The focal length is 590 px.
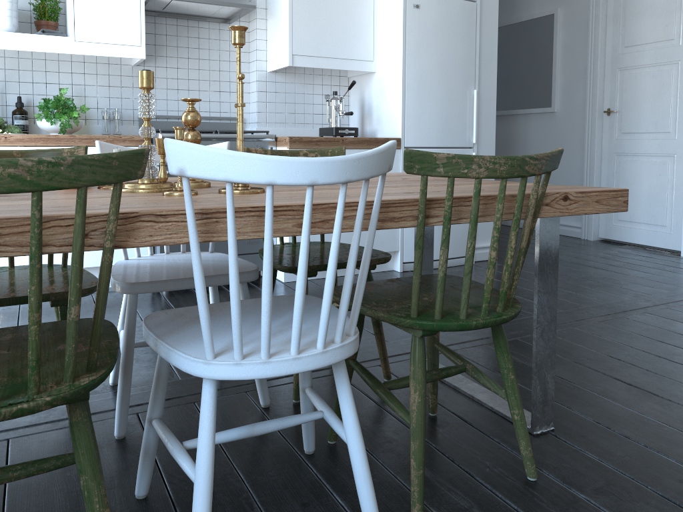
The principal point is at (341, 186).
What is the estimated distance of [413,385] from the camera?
1337 millimetres

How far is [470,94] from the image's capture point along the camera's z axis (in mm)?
4013

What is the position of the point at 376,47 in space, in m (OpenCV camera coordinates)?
(0.24, -0.95, 4.02)

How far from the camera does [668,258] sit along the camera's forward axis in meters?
4.37

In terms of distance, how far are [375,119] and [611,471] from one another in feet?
9.35

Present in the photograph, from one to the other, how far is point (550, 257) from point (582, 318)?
1347 mm

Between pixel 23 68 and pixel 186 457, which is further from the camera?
pixel 23 68

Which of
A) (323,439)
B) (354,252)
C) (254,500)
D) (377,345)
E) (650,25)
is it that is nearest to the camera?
(354,252)

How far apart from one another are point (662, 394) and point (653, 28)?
3631 millimetres

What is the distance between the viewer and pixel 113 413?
1.81 m

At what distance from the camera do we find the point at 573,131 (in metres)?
5.34

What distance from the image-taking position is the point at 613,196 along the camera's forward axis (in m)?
1.56

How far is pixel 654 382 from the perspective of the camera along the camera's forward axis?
6.82ft

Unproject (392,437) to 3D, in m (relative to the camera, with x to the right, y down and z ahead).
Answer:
(0.15, 0.72, 1.67)

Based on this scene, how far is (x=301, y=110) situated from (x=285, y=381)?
2.46 metres

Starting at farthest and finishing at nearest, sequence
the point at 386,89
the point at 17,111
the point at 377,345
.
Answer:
the point at 386,89 > the point at 17,111 > the point at 377,345

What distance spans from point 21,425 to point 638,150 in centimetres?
470

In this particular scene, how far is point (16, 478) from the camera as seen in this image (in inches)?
42.7

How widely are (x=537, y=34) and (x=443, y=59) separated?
226 centimetres

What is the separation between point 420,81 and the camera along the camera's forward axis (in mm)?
3806

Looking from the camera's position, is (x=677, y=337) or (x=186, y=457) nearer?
(x=186, y=457)

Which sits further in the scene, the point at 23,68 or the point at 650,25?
the point at 650,25

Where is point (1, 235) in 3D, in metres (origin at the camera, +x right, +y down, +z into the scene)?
(-0.52, 0.08, 0.91)
